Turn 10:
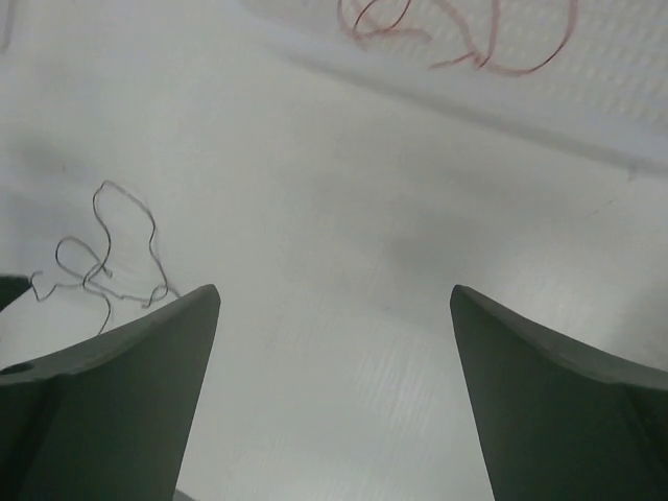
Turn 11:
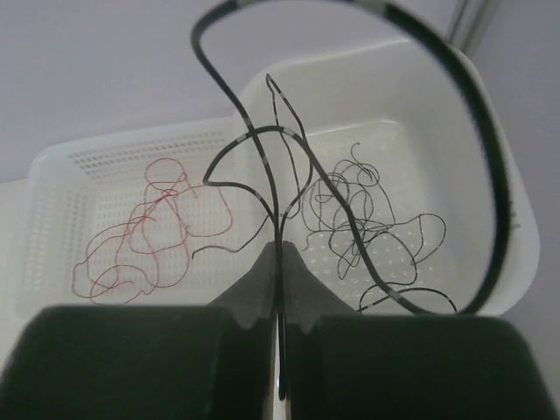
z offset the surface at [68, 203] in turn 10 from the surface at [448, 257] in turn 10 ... 0.126 m
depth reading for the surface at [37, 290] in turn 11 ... 0.472 m
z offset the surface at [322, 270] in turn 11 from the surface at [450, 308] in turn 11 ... 0.069 m
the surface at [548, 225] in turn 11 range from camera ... 0.342 m
